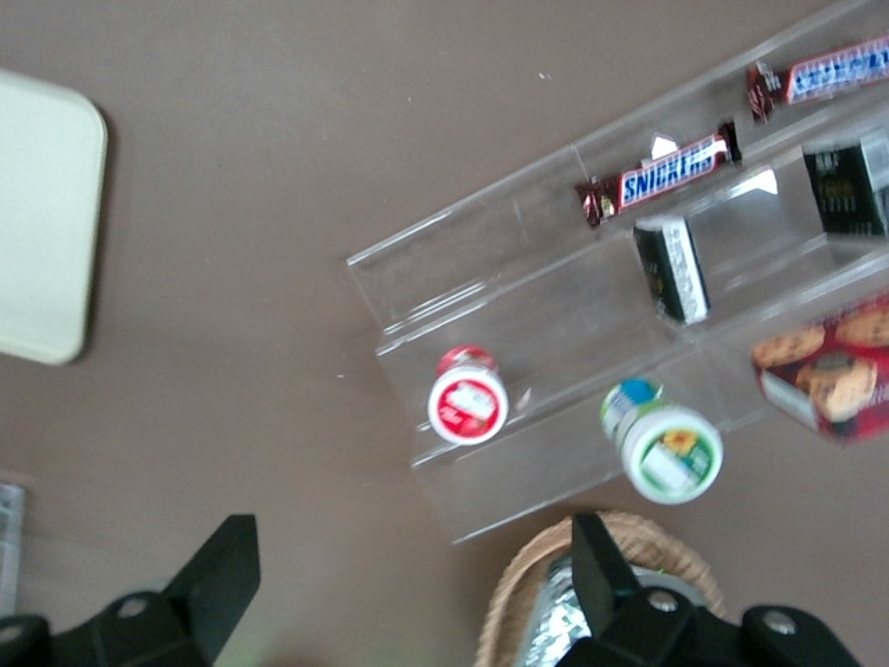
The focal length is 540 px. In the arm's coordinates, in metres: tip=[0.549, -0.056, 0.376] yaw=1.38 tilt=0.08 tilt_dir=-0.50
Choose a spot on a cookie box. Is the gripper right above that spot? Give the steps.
Cookie box: at (823, 371)
Going straight down, the gripper lands at: (451, 309)
Offset right in the picture ~ 0.231 m
Offset up in the picture ~ -0.008 m
Picture right, in the arm's axes = (cos(yaw), sin(yaw)) = (cos(1.38), sin(1.38)) = (0.190, 0.982)
Picture up, in the arm's axes = (-sin(yaw), cos(yaw)) = (-0.982, 0.190)
Move = offset right * picture right + offset up * picture up = 0.231 * (0.190, 0.982) + (-0.008) * (-0.982, 0.190) = (0.052, 0.225) m
Target = tip + move = (0.549, -0.056) + (0.052, 0.225) = (0.601, 0.169) m
Length of the move = sqrt(0.052**2 + 0.225**2) = 0.231 m
Lined up (within 0.02 m)? 0.231 >= 0.02, so no
